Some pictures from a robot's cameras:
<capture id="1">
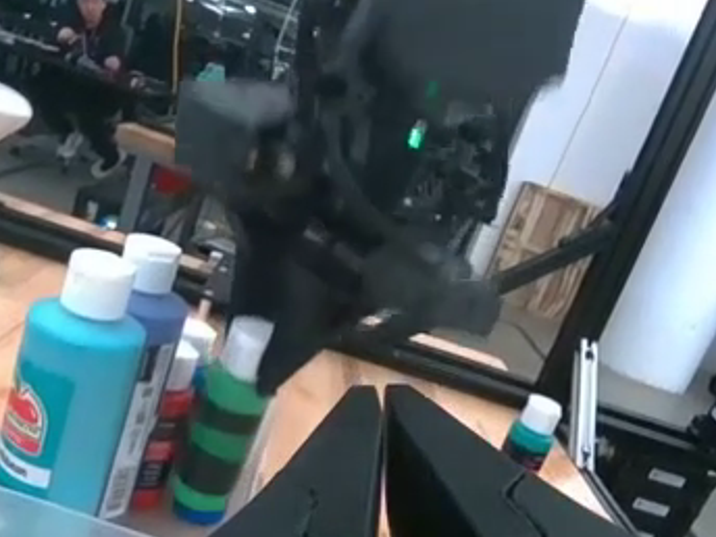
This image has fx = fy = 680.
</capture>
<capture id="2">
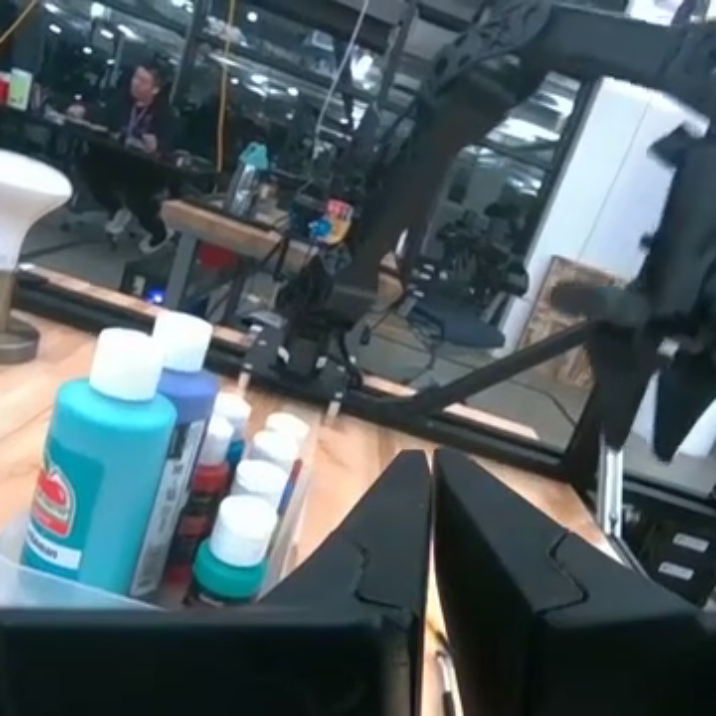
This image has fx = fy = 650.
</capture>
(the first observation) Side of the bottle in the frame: left.
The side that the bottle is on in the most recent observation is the left.
